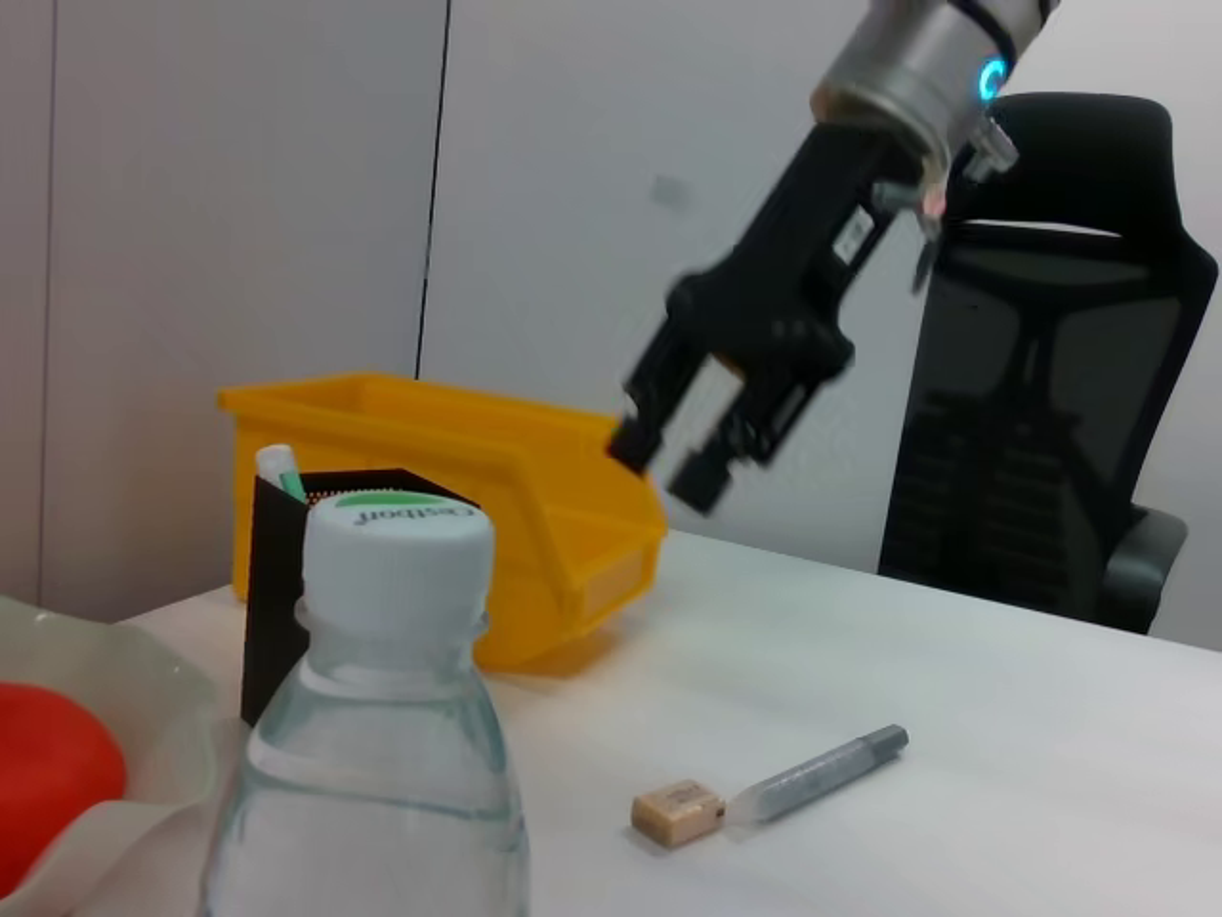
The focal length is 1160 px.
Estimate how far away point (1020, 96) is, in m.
1.714
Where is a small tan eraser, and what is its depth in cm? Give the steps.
Pixel: (680, 812)
Edges: (637, 828), (720, 799)
Apparent span = √((720 - 637)² + (828 - 799)²) = 88 px
Real span ≈ 3.5 cm
Distance = focal length × real span / apparent span = 1160 × 3.5 / 88 = 46.1 cm
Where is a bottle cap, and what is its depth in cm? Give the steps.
Pixel: (396, 564)
Edges: (304, 565), (491, 565)
Apparent span = 491 - 304 = 187 px
Real span ≈ 3.1 cm
Distance = focal length × real span / apparent span = 1160 × 3.1 / 187 = 19.2 cm
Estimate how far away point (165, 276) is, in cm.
65.8
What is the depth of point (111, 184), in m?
0.608
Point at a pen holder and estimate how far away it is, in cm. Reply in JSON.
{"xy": [277, 639], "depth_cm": 47.6}
